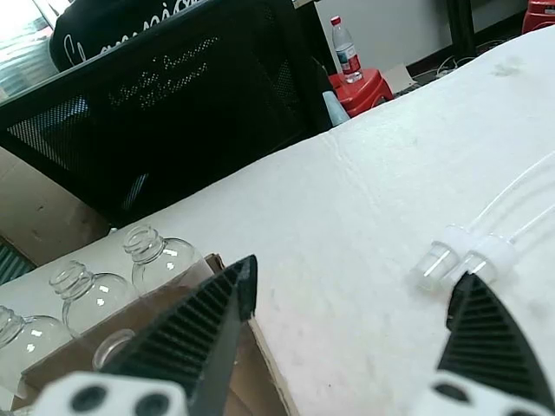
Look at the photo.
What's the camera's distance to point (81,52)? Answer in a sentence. The camera is 0.792 metres from point (81,52).
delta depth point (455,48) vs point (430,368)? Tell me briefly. 1.929 metres.
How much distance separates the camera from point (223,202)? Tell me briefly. 0.469 metres, roughly.
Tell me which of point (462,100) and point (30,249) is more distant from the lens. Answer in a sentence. My answer is point (30,249).
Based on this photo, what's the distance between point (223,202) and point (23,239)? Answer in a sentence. I'd say 1.190 metres.
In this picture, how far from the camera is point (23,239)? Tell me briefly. Somewhere near 1.332 metres.
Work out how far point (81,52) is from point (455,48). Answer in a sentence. That's roughly 1.999 metres.
